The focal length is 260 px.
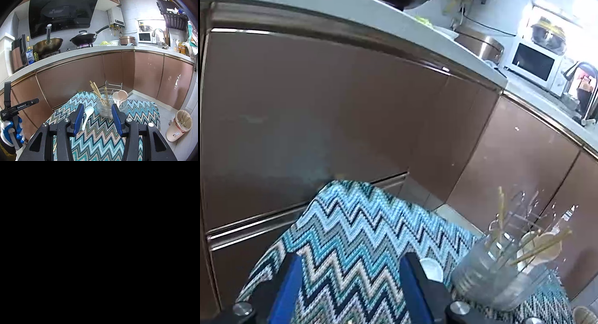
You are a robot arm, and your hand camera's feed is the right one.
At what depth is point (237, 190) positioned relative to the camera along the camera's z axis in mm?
331

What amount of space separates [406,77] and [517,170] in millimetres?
857

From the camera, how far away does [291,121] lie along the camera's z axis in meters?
0.352

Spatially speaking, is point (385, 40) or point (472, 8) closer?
point (385, 40)

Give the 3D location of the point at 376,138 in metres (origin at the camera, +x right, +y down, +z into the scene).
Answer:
(-0.048, -0.051, 0.550)

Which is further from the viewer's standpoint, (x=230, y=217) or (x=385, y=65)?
(x=385, y=65)

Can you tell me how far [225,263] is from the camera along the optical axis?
36.5 cm

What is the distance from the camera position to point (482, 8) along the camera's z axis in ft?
5.100

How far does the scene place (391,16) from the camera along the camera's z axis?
379 millimetres

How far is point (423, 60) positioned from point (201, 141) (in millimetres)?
445

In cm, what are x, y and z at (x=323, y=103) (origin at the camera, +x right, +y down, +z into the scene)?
(-11.2, -9.1, 38.4)

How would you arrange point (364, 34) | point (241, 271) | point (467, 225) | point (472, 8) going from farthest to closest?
point (472, 8) → point (467, 225) → point (241, 271) → point (364, 34)

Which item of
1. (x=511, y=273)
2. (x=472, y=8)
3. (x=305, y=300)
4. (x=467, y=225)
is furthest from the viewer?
(x=472, y=8)

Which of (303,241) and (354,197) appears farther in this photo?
(354,197)

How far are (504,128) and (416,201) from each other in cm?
55.0

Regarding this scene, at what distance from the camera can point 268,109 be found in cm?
30.9

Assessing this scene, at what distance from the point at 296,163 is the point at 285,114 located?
0.101 m

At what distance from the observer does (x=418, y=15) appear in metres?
1.289

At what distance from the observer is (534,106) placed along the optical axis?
1055mm

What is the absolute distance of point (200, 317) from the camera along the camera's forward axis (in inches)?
14.78

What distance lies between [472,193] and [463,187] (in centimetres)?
6.0

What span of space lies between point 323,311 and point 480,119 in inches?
39.47

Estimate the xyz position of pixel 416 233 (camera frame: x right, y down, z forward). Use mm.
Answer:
(34, 129, 471)
